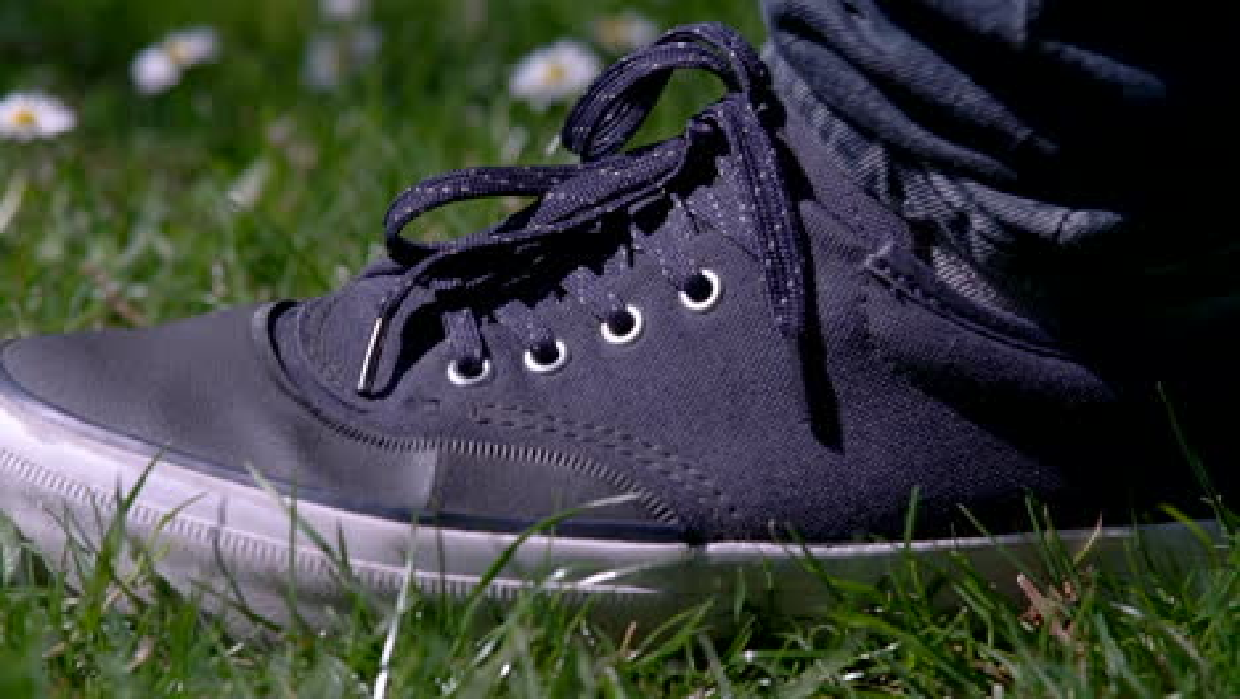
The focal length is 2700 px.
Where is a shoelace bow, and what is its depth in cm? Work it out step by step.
Pixel: (602, 199)
Edge pixels: (380, 305), (772, 104)
Size in pixels = √((772 − 380)² + (305 − 104)²) = 441 px
Physical size ≈ 8.3 cm
Distance from the camera = focal length × physical size / size in pixels = 2700 × 8.3 / 441 = 50.8 cm
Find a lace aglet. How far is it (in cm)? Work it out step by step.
Pixel: (372, 356)
Edge pixels: (361, 393), (382, 316)
Size in pixels = √((382 − 361)² + (393 − 316)²) = 80 px
Physical size ≈ 1.5 cm
Distance from the camera = focal length × physical size / size in pixels = 2700 × 1.5 / 80 = 50.6 cm
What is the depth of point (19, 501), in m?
0.50
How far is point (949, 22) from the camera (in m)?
0.47
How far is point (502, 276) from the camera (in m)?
0.51
